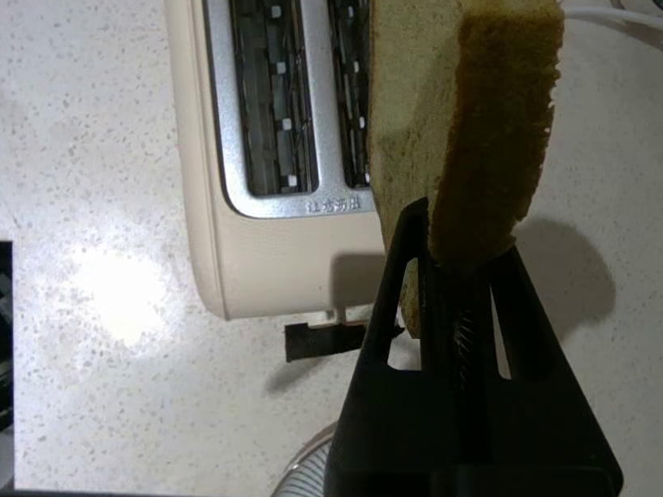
[INFO] further back: the point at 598,327 or the point at 342,98: The point at 598,327.
[INFO] measured depth of the point at 19,454: 37.3cm.
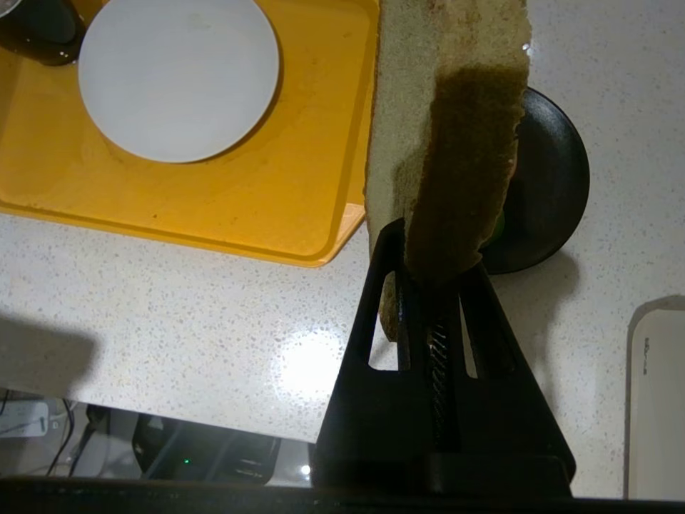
[INFO] measured depth of the point at 317,368: 46.5cm.
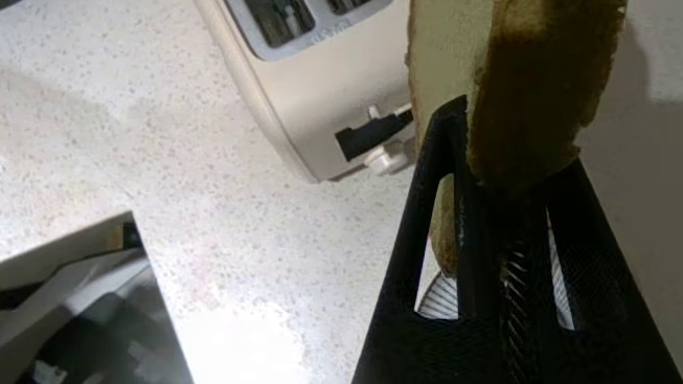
[INFO] measured depth of the point at 324,233: 53.9cm.
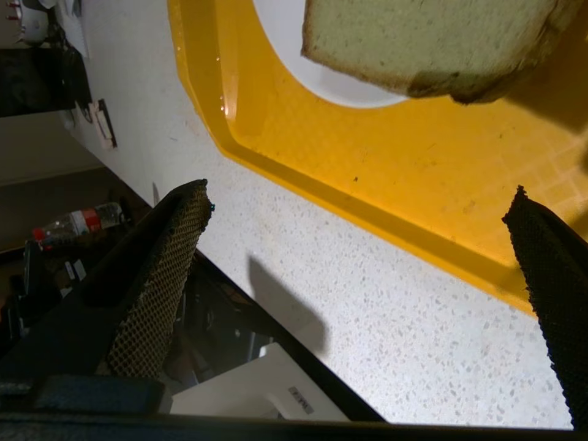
[INFO] measured depth of the point at 416,125: 21.1cm.
